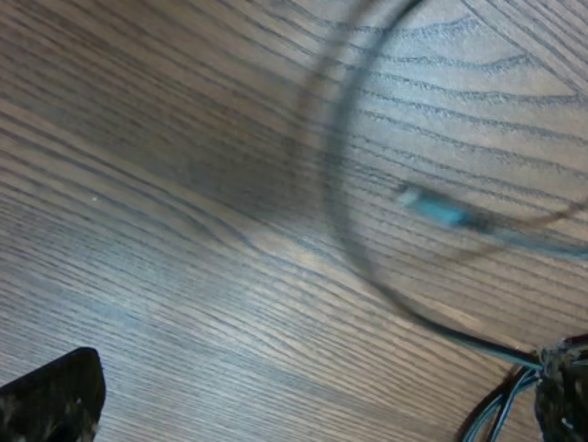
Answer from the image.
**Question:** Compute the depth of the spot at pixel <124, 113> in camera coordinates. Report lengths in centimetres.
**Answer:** 19 cm

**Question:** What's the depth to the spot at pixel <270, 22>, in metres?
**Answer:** 0.18 m

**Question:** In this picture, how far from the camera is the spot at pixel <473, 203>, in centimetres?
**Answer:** 21 cm

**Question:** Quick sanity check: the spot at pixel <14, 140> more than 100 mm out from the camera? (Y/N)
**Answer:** Y

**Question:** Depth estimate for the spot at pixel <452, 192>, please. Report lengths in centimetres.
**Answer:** 21 cm

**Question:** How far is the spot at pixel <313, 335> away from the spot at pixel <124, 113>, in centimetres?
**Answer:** 14 cm

